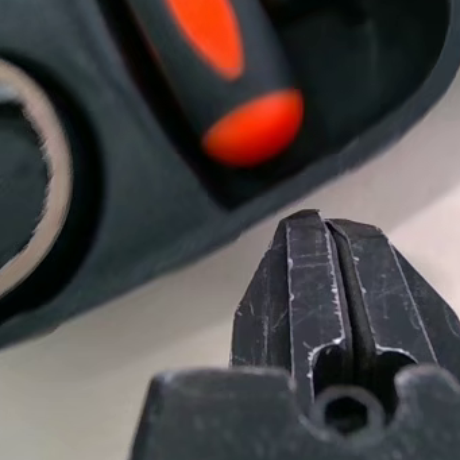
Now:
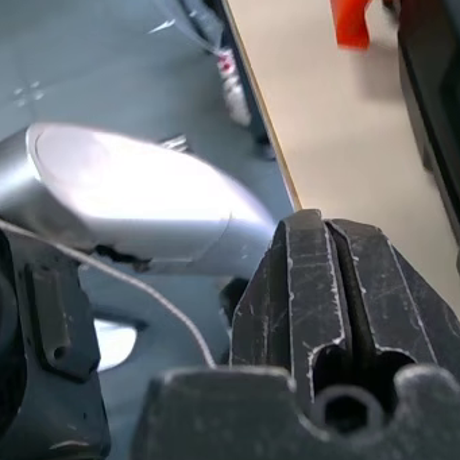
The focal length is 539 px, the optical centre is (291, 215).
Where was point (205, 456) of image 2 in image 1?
on the gripper
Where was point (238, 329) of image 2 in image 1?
on the gripper
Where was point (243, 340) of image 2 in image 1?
on the gripper
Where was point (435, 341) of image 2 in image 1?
on the gripper
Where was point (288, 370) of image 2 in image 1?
on the gripper
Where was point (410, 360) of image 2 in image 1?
on the gripper
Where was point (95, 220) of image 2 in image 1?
out of view
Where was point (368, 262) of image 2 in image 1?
on the gripper
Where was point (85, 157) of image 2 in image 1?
out of view
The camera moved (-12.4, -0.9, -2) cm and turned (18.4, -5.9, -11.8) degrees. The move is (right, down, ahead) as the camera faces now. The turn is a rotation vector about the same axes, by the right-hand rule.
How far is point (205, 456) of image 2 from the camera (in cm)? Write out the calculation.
Same point in image 1: it moves with the camera, so can't triangulate
Depth ≈ 4.6 cm
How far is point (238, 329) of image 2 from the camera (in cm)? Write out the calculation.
Same point in image 1: it moves with the camera, so can't triangulate
Depth ≈ 6.8 cm
